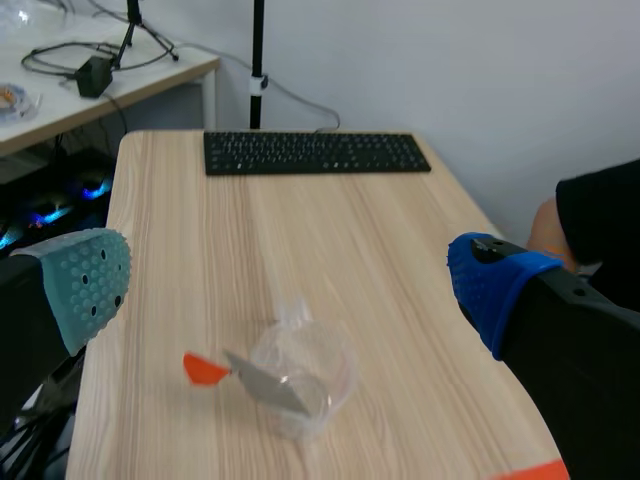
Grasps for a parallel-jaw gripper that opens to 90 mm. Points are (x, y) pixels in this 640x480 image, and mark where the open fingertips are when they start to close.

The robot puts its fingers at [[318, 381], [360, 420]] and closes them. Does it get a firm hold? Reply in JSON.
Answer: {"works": true}

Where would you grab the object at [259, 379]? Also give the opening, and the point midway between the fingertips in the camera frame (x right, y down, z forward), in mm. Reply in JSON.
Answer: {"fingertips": [[265, 413], [296, 381]], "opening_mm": 38, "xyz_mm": [-38, 134, 327]}

